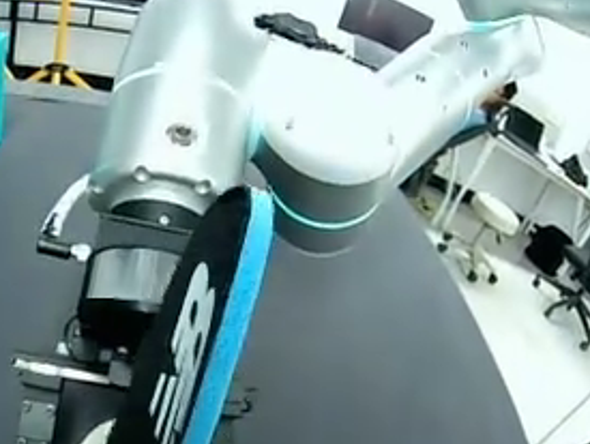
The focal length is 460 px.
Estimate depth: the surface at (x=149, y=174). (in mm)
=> 236 millimeters.
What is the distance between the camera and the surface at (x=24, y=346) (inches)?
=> It's 11.3 inches away.
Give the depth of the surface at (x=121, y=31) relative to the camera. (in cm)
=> Maybe 267.3 centimeters.
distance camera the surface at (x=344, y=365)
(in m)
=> Roughly 0.410 meters.
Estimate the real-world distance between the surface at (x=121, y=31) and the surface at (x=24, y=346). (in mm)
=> Looks like 2896 millimeters.
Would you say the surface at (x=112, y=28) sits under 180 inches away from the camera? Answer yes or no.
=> Yes.
